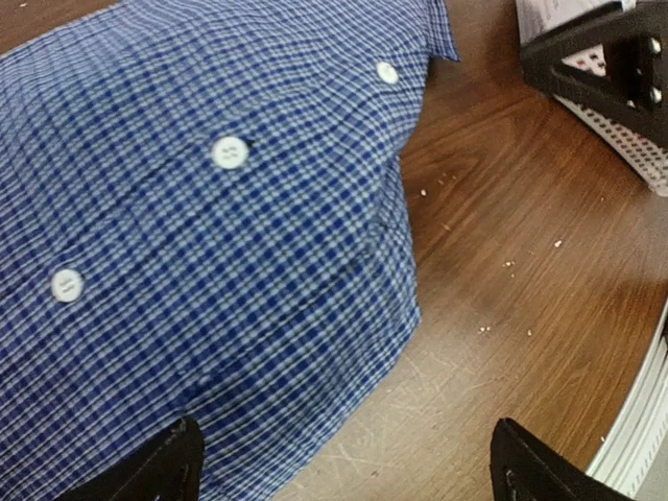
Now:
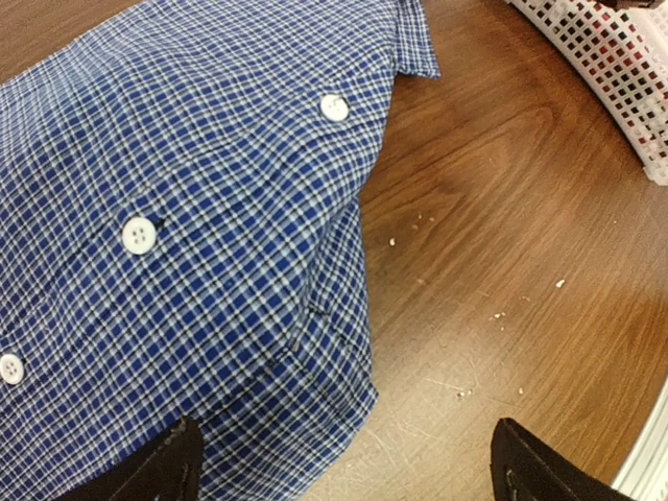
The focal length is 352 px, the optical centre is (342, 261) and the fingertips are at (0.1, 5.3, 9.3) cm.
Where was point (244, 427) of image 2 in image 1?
[325, 323]
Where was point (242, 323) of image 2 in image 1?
[329, 226]
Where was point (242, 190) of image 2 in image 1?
[320, 126]
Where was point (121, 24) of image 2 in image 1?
out of view
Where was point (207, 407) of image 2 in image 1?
[291, 304]
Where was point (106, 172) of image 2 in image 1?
[193, 100]
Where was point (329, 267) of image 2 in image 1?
[386, 198]
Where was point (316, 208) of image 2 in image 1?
[384, 143]
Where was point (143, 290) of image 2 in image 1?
[231, 200]
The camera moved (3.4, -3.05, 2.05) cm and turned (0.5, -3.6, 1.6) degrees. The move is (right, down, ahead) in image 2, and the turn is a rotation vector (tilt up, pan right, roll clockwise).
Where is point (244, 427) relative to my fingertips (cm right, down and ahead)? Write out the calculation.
In image 1: (325, 323)
Lens distortion: too large to triangulate
Depth ≈ 11.2 cm
Right of the camera ≈ -3.5 cm
Down from the camera ≈ 5.9 cm
Offset = (right, down, depth) - fingertips = (-3.5, 5.9, 11.2) - (0.1, 5.3, 9.3) = (-3.6, 0.6, 1.9) cm
If I closed now, would that point be between the fingertips? maybe
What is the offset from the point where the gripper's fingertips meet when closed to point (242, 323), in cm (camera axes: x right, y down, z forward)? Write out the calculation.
In image 1: (329, 226)
Lens distortion: small
Corrected for the turn = (329, 226) rotated by (-0.5, 3.6, -1.6) degrees = (350, 229)
Disparity in x = 350 - 242 = 108 px
Pixels from centre = 350 - 342 = 8 px
Depth = (focal length × move right - pixels from centre × move ahead) / disparity = (352 × 3.4 - 8 × 2.05) / 108 = (1196.8 - 16.4) / 108 = 1180.4 / 108 = 10.9 cm
Right of the camera = (x - centre x) × depth / focal length = (242 - 342) × 10.9 / 352 = -3.1 cm
Down from the camera = (y - centre y) × depth / focal length = (323 - 261) × 10.9 / 352 = 1.9 cm
Offset = (right, down, depth) - fingertips = (-3.1, 1.9, 10.9) - (0.1, 5.3, 9.3) = (-3.2, -3.4, 1.6) cm
If I closed now, would that point be between the fingertips? no
